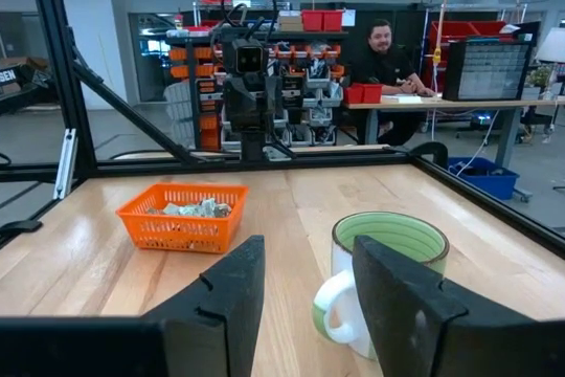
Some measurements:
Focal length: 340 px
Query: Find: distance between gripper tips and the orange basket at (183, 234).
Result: That's about 13.4 inches.
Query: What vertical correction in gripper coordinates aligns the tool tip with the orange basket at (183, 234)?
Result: It's 5.6 inches down.
